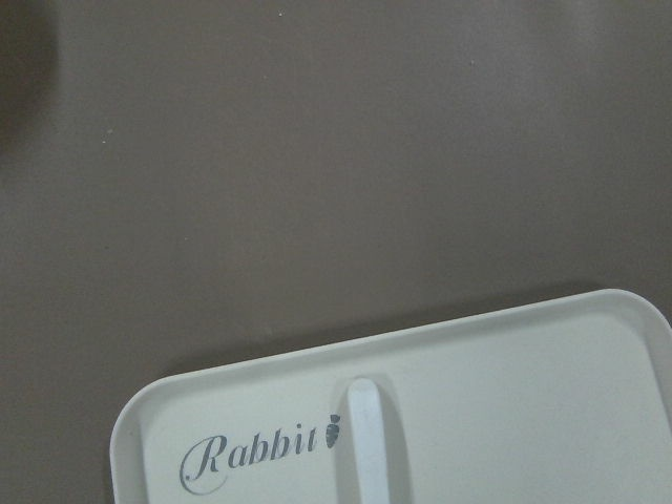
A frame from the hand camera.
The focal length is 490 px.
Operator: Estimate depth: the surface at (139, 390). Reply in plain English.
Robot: Relative to the camera, the surface at (139, 390) sits at a depth of 26.4 centimetres.
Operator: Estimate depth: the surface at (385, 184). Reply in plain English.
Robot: The distance from the camera to the surface at (385, 184) is 29.1 centimetres.
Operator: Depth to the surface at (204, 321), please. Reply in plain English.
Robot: The surface at (204, 321) lies at roughly 27.2 centimetres from the camera.
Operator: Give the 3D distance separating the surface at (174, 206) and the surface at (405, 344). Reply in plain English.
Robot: The surface at (174, 206) and the surface at (405, 344) sit about 15.4 centimetres from each other.
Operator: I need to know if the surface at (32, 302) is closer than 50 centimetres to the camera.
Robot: yes
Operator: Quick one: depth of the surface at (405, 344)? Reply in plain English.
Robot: The surface at (405, 344) has a depth from the camera of 27.1 centimetres.
